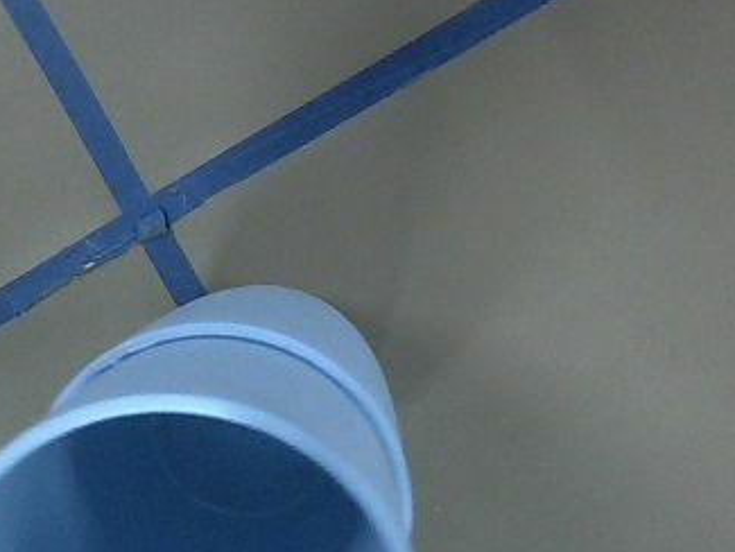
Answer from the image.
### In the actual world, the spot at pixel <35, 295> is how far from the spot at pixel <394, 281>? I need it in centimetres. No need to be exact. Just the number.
11

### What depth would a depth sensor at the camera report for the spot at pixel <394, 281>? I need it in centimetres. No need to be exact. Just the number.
31

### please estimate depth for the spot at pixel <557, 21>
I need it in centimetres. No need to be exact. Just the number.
29

